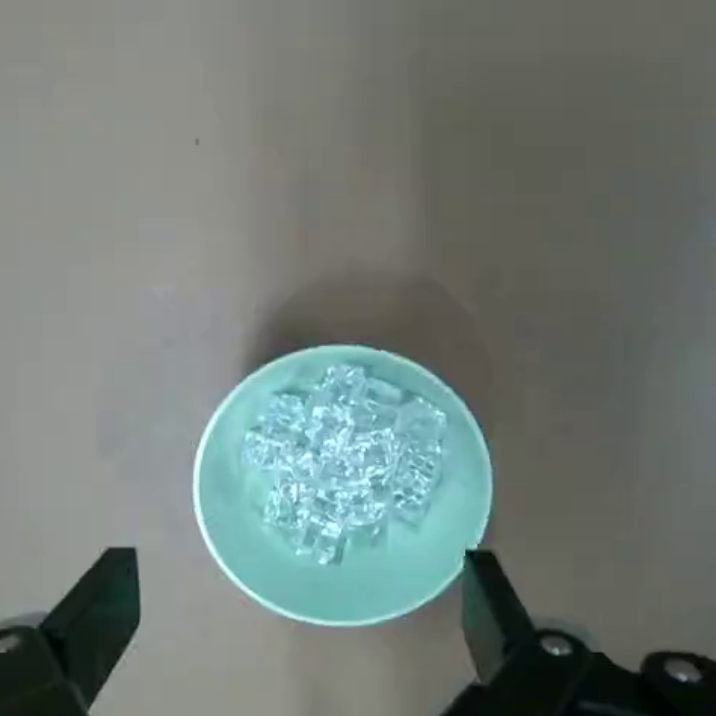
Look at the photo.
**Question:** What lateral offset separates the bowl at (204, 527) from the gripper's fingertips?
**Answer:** 5.3 centimeters to the left

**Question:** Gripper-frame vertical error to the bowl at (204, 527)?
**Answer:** 3.5 centimeters down

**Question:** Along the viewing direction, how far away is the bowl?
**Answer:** 26.8 centimeters

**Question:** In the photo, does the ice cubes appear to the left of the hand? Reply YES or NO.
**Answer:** NO

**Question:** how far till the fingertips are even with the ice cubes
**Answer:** 13.6 centimeters

